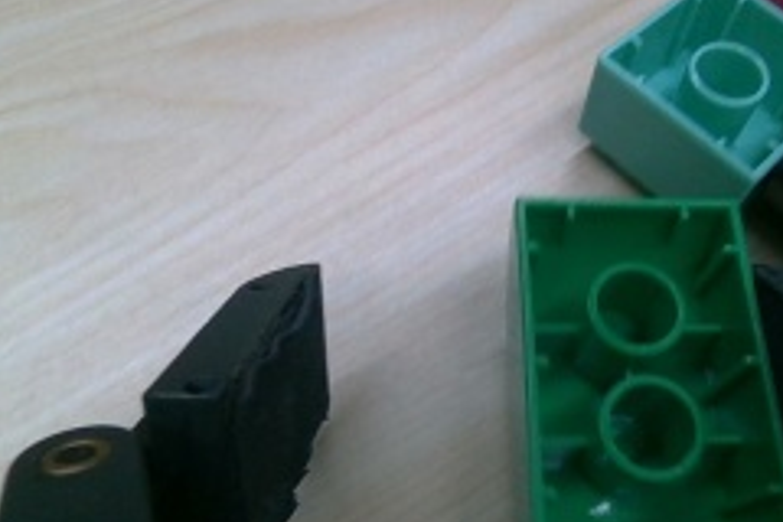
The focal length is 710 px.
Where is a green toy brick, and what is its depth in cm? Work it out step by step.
Position in the image: (719, 79)
Opposite edges: (644, 24), (777, 157)
Span in pixels = √((777 - 644)² + (157 - 24)²) = 188 px
Actual span ≈ 3.1 cm
Distance = focal length × actual span / span in pixels = 710 × 3.1 / 188 = 11.7 cm
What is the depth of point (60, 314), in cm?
11.6
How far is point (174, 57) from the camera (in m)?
0.139
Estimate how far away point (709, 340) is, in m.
0.083
